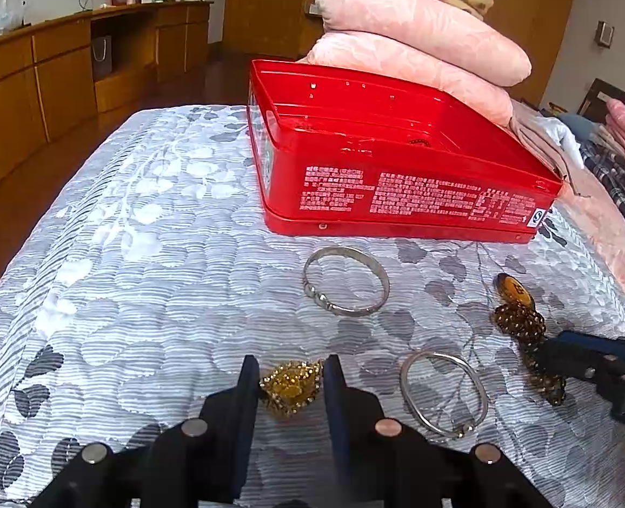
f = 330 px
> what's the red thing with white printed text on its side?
It's an open red box or tin.
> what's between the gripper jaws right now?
a small gold-coloured ornament
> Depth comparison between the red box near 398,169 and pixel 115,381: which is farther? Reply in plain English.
My answer is the red box near 398,169.
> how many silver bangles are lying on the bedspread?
two
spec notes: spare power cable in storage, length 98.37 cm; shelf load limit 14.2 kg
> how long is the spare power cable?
98.37 cm
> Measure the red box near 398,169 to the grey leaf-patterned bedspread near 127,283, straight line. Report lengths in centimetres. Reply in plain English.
It comes to 16.2 centimetres.
